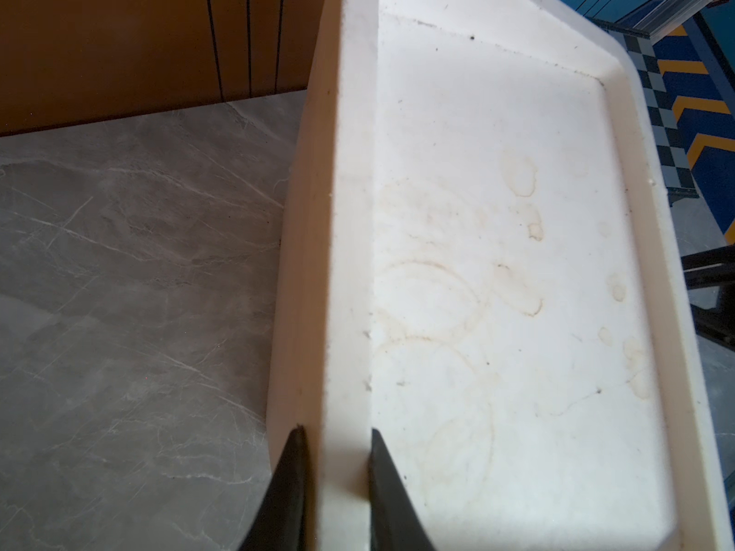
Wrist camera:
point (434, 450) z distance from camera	122 mm.
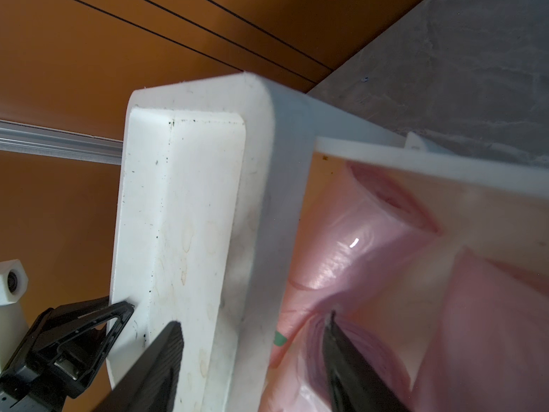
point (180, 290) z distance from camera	187 mm.
